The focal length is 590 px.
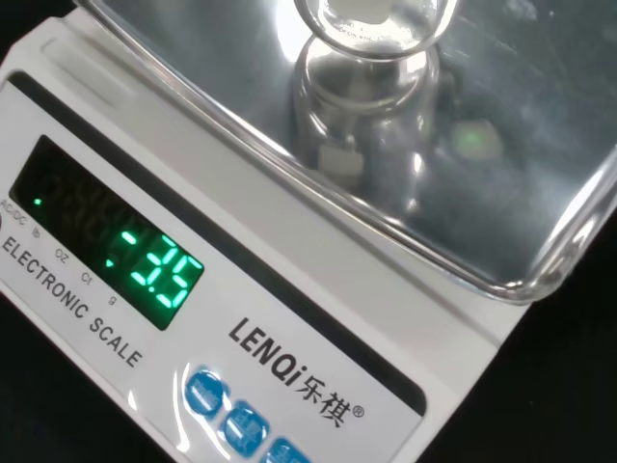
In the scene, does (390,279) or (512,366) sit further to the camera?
(512,366)

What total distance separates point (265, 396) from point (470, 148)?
93 millimetres

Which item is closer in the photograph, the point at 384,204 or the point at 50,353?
the point at 384,204

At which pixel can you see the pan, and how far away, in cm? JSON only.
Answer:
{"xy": [511, 164], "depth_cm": 16.8}

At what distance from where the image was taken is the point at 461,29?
184 mm

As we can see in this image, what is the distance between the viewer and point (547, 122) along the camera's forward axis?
17.3cm

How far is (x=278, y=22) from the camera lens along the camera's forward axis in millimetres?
186

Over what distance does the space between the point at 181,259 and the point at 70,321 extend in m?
0.045

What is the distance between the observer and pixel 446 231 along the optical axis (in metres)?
0.158

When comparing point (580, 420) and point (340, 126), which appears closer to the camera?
point (340, 126)

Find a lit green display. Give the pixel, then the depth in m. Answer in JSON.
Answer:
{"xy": [146, 265], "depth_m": 0.187}

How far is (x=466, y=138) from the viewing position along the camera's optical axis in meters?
0.171

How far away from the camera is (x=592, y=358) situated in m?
0.220

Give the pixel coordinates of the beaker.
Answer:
(371,23)

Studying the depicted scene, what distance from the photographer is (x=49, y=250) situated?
0.199m

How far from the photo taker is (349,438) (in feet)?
0.536

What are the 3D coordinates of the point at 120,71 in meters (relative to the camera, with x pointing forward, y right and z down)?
(0.199, -0.064, -0.054)

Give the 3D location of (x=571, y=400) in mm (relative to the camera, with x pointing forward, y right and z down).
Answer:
(215, 94, 61)

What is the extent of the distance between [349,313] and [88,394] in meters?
0.109

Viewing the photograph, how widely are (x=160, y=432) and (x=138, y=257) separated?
0.180 ft
